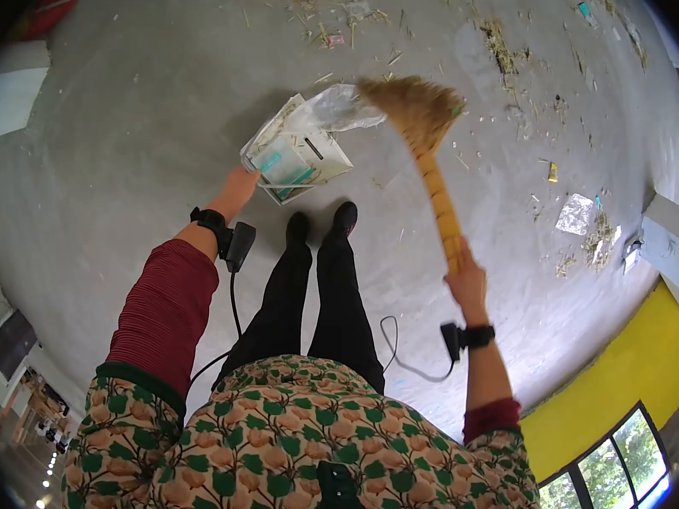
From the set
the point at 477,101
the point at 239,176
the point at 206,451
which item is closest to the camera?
the point at 206,451

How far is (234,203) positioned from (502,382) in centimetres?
50.3

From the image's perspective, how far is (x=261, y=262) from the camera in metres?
1.094

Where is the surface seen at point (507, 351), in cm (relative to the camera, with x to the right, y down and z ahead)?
(116.7, 66.6, 144.0)

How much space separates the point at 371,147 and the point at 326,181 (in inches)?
8.77

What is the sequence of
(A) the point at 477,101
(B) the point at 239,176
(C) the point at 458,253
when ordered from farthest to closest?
(A) the point at 477,101
(C) the point at 458,253
(B) the point at 239,176

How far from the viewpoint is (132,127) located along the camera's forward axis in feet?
2.605

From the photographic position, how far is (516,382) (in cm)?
164.9

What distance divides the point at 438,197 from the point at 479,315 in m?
0.257

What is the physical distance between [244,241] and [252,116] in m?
0.710

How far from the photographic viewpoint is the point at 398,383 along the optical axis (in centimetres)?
158.4

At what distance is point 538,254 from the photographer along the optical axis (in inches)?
46.53

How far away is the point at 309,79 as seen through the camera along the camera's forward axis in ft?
2.642

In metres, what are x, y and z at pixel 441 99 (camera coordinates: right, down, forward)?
(0.286, -0.439, 0.601)

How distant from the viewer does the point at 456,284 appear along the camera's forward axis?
409 mm

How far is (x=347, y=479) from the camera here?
0.438 ft

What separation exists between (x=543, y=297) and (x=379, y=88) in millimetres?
1589

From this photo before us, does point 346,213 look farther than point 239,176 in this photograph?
Yes

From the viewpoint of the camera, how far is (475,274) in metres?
0.406

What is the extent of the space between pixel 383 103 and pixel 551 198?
110.2cm

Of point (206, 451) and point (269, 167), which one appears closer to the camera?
point (206, 451)

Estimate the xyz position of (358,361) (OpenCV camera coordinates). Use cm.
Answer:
(4.2, 24.0, 55.0)
